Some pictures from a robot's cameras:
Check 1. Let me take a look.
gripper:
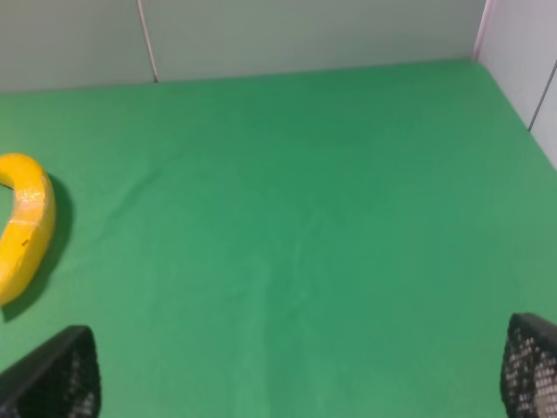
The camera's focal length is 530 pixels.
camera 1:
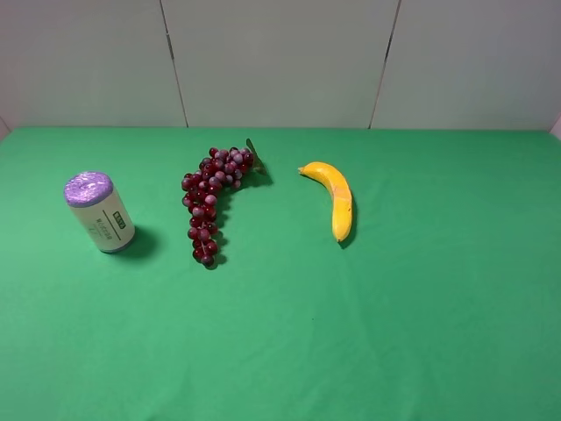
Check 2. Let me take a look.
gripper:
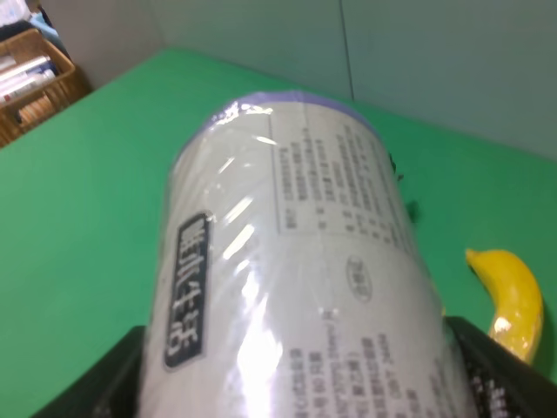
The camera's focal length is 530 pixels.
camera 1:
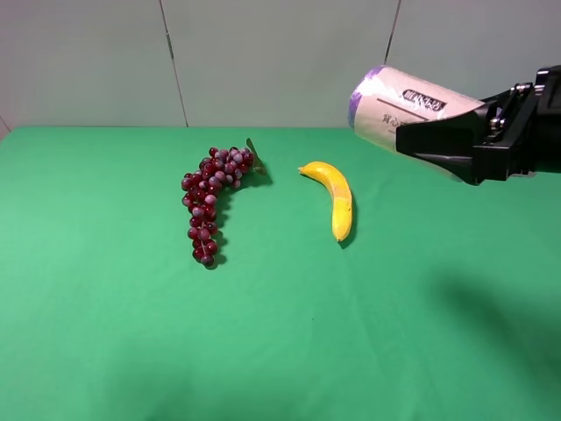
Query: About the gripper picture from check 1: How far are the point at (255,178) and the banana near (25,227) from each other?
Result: Best guess: 215 mm.
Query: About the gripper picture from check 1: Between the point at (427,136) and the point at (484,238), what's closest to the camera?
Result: Looks like the point at (484,238).
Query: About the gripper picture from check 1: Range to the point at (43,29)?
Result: Roughly 615 mm from the viewpoint.
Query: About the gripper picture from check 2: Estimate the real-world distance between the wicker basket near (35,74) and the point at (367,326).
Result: ~1359 mm
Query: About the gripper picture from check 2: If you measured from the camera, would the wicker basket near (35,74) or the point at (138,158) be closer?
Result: The point at (138,158), I think.
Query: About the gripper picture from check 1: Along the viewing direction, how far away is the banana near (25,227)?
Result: About 451 mm from the camera.
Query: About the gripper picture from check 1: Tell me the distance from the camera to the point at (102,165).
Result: Its depth is about 563 mm.
